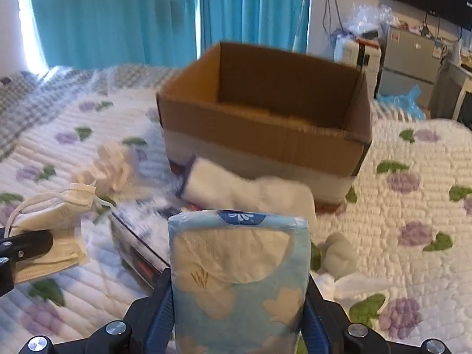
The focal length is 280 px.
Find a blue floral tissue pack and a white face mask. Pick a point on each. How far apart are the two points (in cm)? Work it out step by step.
Blue floral tissue pack: pixel (238, 268), depth ≈ 9.2 cm
White face mask: pixel (54, 211), depth ≈ 16.3 cm
Difference across the image ≈ 12.9 cm
Depth difference = 16.3 - 9.2 = 7.1 cm
Distance = sqrt(difference across the image^2 + depth difference^2) = sqrt(12.9^2 + 7.1^2) = 14.7 cm
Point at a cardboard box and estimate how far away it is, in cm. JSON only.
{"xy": [323, 117], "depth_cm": 40.3}
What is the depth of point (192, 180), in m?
0.219
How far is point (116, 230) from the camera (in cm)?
21.0
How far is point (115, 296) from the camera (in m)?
0.214
